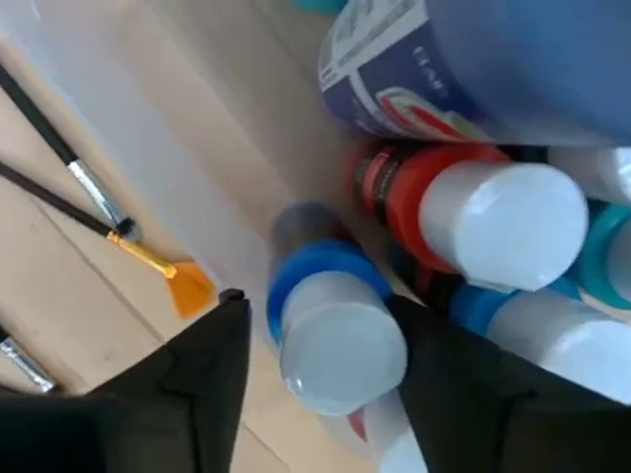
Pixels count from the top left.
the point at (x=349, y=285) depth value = 90 mm
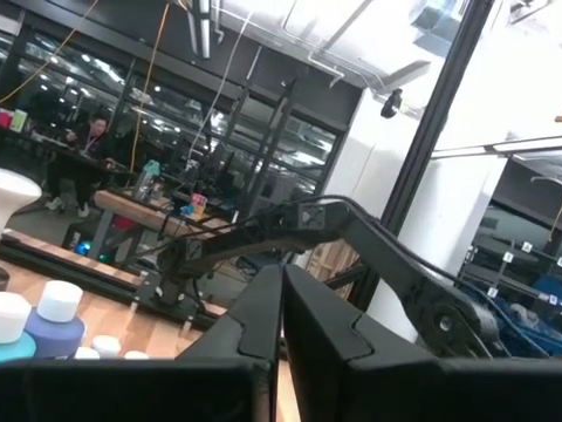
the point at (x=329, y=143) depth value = 4563 mm
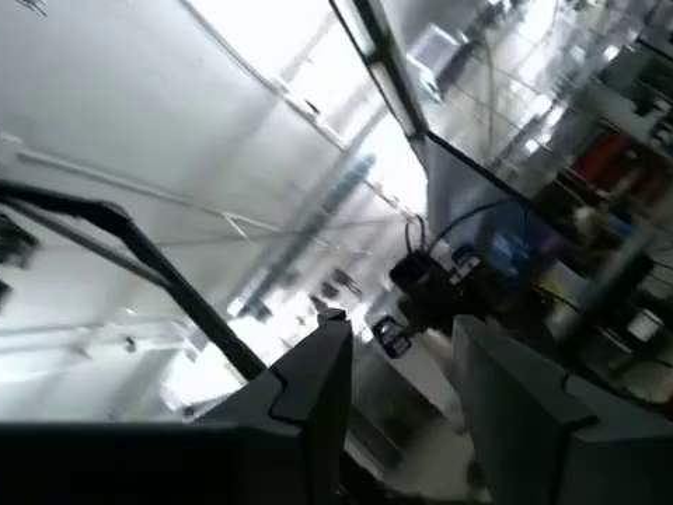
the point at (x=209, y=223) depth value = 3387 mm
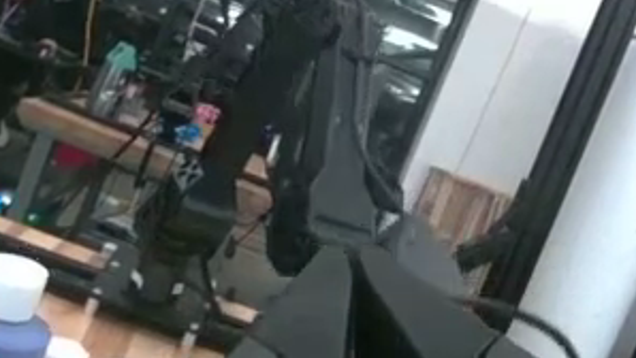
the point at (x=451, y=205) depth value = 4481 mm
